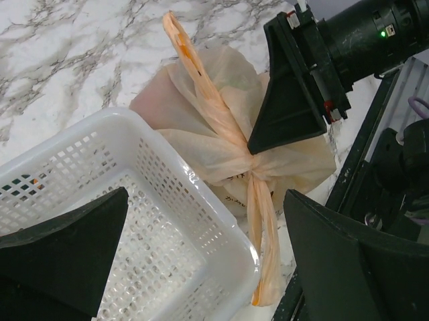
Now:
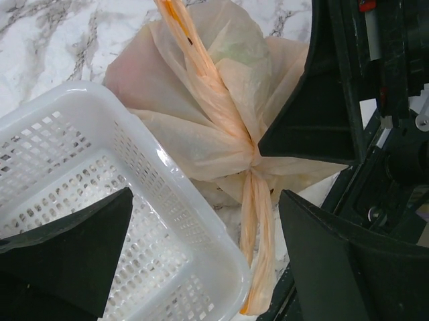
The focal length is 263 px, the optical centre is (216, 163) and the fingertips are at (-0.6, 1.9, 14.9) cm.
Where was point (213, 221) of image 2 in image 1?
[225, 214]
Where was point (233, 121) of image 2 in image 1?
[234, 133]
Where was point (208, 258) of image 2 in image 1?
[221, 255]
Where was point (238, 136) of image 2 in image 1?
[239, 145]
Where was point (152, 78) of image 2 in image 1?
[169, 105]
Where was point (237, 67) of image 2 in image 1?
[236, 92]
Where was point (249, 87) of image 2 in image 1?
[245, 106]
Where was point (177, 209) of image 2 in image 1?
[192, 212]
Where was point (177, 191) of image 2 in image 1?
[193, 191]
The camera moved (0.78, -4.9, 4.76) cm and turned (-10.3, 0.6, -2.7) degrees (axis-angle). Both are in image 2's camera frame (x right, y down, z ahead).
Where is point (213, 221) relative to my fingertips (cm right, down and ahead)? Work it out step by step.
Match in image 1: (225, 214)
Lens distortion: small
Without the rotation = (225, 214) rotated by (10.3, -0.6, 2.7) degrees = (221, 166)
Disparity in y = 166 - 221 = -55 px
Pixels from centre = 166 - 163 = 3 px
Depth = (focal length * move down - pixels from centre * move ahead) / disparity = (263 * (-4.9) - 3 * 4.76) / (-55) = (-1288.7 - 14.28) / (-55) = -1302.98 / (-55) = 23.7 cm
Right of the camera = (x - centre x) * depth / focal length = (213 - 216) * 23.7 / 263 = -0.3 cm
Down from the camera = (y - centre y) * depth / focal length = (221 - 163) * 23.7 / 263 = 5.2 cm
From the fingertips = (right, down, depth) - fingertips = (-0.3, 5.2, 23.7) - (-0.6, 1.9, 14.9) = (0.3, 3.3, 8.8) cm
If I closed now, would that point be between the fingertips? no
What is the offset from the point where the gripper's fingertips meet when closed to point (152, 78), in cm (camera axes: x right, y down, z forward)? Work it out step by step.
Match in image 1: (169, 105)
Lens distortion: small
Without the rotation = (169, 105) rotated by (10.3, -0.6, 2.7) degrees = (167, 50)
Disparity in y = 50 - 78 = -28 px
Pixels from centre = 50 - 163 = -113 px
Depth = (focal length * move down - pixels from centre * move ahead) / disparity = (263 * (-4.9) - (-113) * 4.76) / (-28) = (-1288.7 - (-537.88)) / (-28) = -750.82 / (-28) = 26.8 cm
Right of the camera = (x - centre x) * depth / focal length = (152 - 216) * 26.8 / 263 = -6.5 cm
Down from the camera = (y - centre y) * depth / focal length = (78 - 163) * 26.8 / 263 = -8.7 cm
From the fingertips = (right, down, depth) - fingertips = (-6.5, -8.7, 26.8) - (-0.6, 1.9, 14.9) = (-5.9, -10.6, 11.9) cm
If I closed now, would that point be between the fingertips? no
